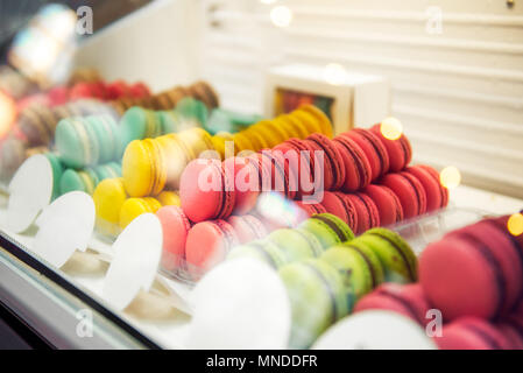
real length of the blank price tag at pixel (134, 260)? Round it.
0.06 metres.
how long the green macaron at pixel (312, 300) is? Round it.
0.04 metres.
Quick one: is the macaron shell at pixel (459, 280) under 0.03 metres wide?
No.
